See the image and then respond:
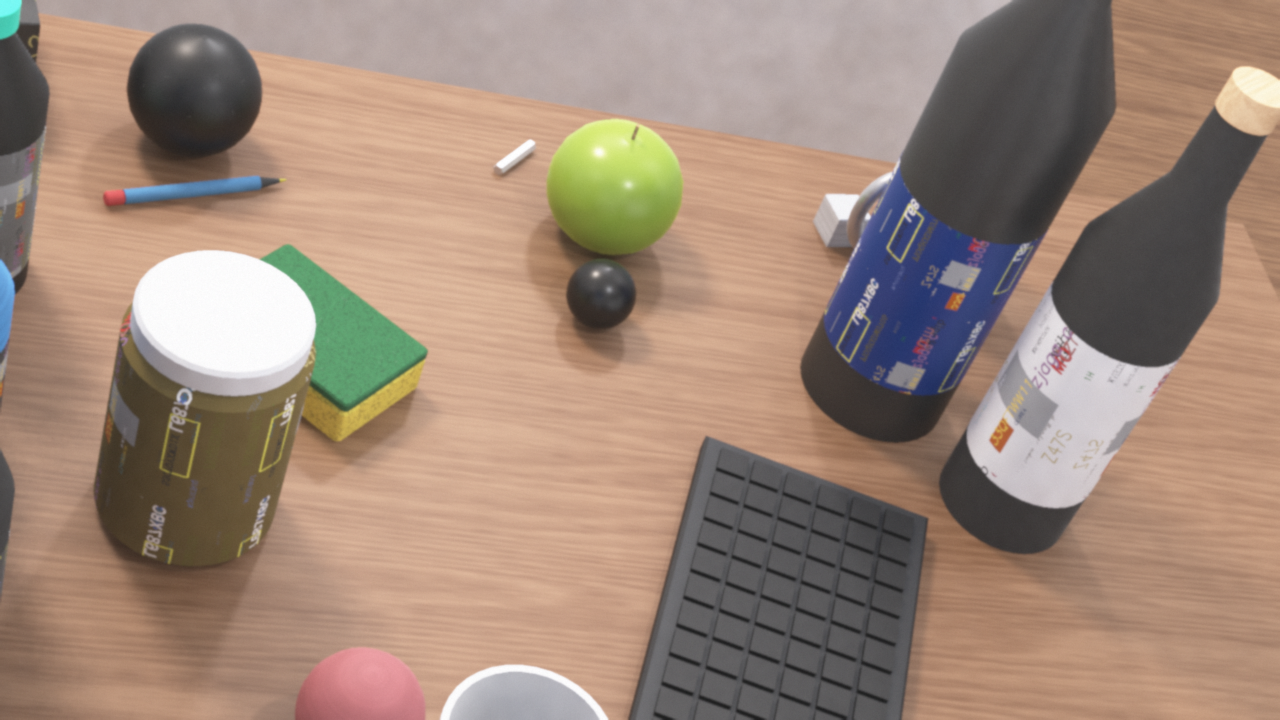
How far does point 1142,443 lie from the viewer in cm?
122.5

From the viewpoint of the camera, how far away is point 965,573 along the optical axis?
3.611 ft

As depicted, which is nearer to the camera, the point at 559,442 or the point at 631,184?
the point at 559,442

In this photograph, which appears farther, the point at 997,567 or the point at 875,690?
the point at 997,567

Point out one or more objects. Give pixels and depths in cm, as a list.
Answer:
- bottle (1106,336): 101.7 cm
- pen (187,190): 112.4 cm

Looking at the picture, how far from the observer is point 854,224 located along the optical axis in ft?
4.00

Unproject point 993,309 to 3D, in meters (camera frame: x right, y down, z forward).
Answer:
(0.192, -0.027, 1.099)

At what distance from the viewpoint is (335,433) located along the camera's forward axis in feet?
3.37

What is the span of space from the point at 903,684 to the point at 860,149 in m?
0.87

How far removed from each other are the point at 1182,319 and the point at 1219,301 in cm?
37.2

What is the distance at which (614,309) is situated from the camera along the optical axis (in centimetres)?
112.8

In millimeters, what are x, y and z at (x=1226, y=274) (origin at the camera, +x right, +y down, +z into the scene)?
(400, -58, 1382)

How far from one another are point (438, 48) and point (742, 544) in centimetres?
76.0

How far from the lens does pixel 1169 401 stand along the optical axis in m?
1.26

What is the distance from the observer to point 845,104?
5.796ft

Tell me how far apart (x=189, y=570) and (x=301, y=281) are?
0.19m

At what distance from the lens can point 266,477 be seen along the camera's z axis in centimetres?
92.4

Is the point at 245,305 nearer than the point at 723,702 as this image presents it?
Yes
